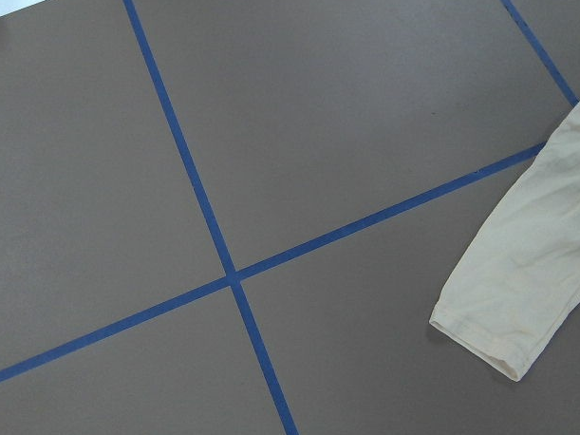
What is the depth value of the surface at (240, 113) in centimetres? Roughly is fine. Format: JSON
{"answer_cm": 48}
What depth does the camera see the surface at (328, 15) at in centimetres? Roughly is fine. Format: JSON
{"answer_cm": 51}
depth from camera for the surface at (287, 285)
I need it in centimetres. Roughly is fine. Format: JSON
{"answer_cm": 42}
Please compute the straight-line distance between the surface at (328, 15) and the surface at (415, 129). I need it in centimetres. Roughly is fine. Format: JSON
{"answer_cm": 17}
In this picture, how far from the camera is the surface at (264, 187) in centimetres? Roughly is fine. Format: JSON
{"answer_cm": 45}
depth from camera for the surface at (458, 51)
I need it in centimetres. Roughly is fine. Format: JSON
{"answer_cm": 49}
